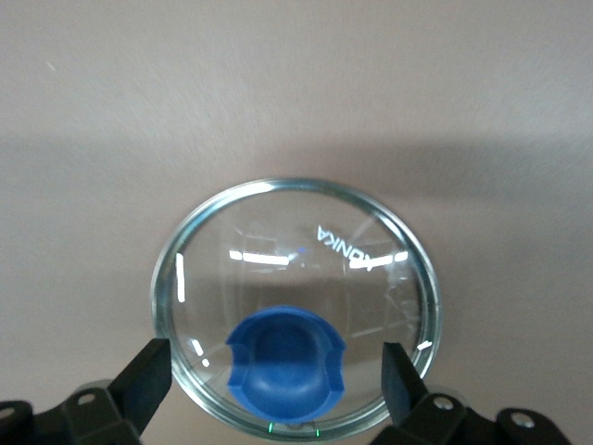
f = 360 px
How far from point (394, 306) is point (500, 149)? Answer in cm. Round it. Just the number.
11
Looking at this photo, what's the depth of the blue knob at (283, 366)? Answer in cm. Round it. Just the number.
17
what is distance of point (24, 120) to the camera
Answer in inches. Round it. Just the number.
8
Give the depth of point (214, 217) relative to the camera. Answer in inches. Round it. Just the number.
8
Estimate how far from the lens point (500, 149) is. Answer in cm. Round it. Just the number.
19
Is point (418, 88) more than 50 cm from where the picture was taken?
nope
